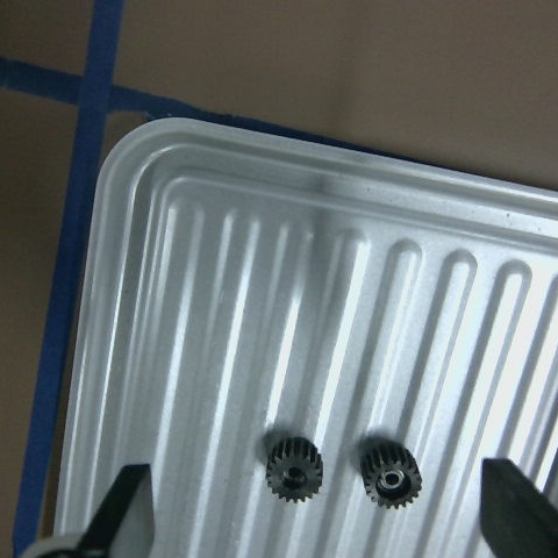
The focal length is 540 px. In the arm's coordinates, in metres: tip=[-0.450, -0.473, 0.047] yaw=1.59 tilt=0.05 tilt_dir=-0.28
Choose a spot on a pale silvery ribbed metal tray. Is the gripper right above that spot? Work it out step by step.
Pale silvery ribbed metal tray: pixel (249, 280)
Spot straight below the gripper: (305, 407)
Gap right in the image ≈ -0.021 m
Gap up in the image ≈ 0.051 m
Image right, in the arm's axes = (cos(yaw), sin(yaw)) = (cos(1.59), sin(1.59)) = (-0.019, 1.000)
Image up, in the arm's axes = (-sin(yaw), cos(yaw)) = (-1.000, -0.019)
Move = gap right · image right + gap up · image up = -0.021 · (-0.019, 1.000) + 0.051 · (-1.000, -0.019) = (-0.051, -0.022) m
Target = tip + move = (-0.450, -0.473) + (-0.051, -0.022) = (-0.501, -0.495) m
Length of the move = √((-0.051)² + (-0.022)²) = 0.056 m
Lined up (within 0.02 m)? 0.056 ≥ 0.02, so no
